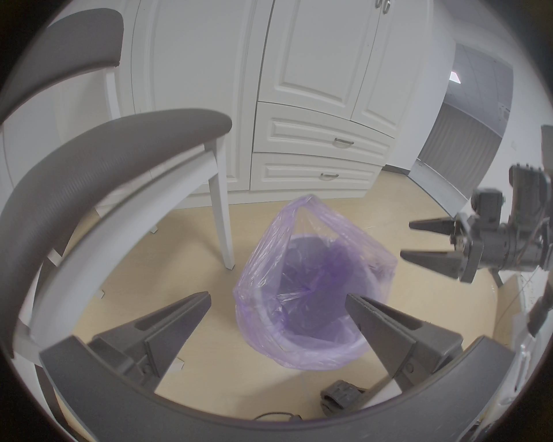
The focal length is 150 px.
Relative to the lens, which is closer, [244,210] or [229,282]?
[229,282]

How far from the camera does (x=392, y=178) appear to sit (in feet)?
4.833

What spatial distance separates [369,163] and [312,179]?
35.7 cm

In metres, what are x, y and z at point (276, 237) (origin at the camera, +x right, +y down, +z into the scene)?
(0.001, 0.022, 0.206)

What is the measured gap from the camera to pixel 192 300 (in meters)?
0.075

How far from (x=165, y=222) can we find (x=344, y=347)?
2.356ft

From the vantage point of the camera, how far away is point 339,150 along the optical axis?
0.613 m

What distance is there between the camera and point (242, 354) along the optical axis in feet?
0.977

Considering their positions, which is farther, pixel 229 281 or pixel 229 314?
pixel 229 281

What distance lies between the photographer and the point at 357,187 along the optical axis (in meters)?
0.846

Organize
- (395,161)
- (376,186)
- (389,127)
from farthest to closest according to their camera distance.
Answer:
(395,161)
(376,186)
(389,127)

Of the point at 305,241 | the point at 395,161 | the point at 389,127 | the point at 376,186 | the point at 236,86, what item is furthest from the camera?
the point at 395,161

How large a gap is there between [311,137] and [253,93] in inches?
10.84

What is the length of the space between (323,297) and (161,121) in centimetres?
42.6

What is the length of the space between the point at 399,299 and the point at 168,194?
0.785 meters

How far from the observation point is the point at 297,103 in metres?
0.434

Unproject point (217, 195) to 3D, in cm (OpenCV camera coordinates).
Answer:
(-10.8, -4.7, 26.4)

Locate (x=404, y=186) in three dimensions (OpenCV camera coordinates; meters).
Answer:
(1.538, -0.416, 1.415)

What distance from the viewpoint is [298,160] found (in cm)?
61.1

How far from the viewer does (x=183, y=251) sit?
480 millimetres

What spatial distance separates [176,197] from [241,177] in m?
0.463

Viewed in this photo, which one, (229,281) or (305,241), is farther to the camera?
(229,281)

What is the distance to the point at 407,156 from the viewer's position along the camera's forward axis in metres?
1.500
